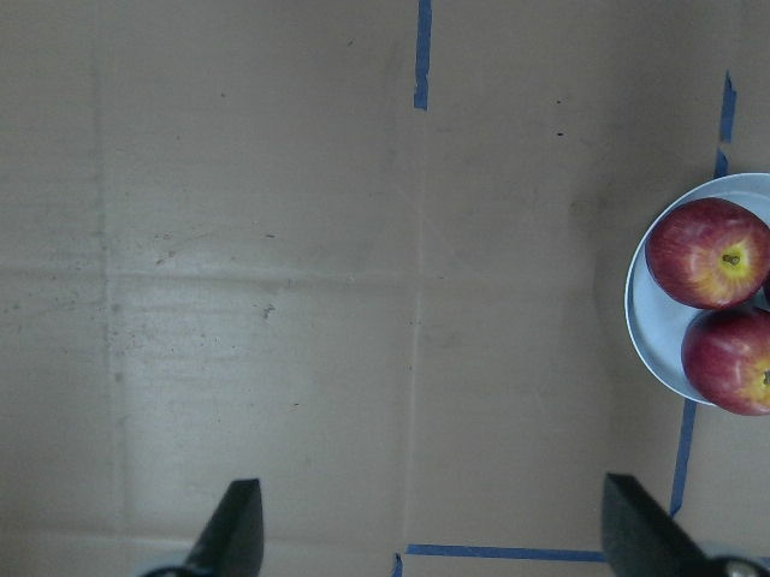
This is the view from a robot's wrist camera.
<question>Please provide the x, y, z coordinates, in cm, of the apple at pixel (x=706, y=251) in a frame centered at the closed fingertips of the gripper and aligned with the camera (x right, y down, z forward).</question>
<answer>[20.1, -8.2, 21.5]</answer>
